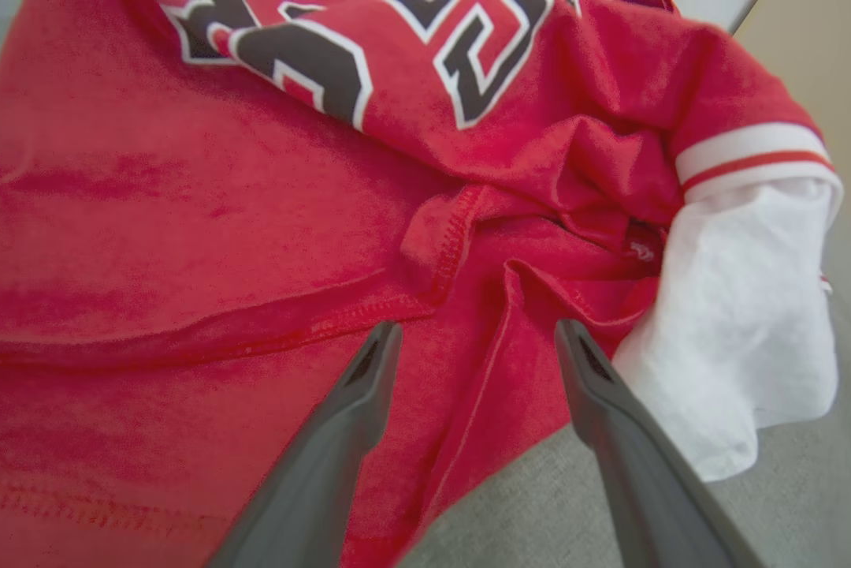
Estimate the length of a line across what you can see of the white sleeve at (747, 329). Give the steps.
True span ≈ 5.6 cm
Opposite edges: (635, 328), (832, 331)
Span in pixels = √((832 − 635)² + (331 − 328)²) = 197 px
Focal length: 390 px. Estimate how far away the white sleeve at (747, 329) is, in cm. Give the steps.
Depth = focal length × true span / span in pixels = 390 × 5.6 / 197 = 11.1 cm
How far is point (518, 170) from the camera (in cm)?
12.6
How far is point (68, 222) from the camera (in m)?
0.097
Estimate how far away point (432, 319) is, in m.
0.123
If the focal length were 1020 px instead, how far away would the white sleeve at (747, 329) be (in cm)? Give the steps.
Depth = focal length × true span / span in pixels = 1020 × 5.6 / 197 = 29.0 cm
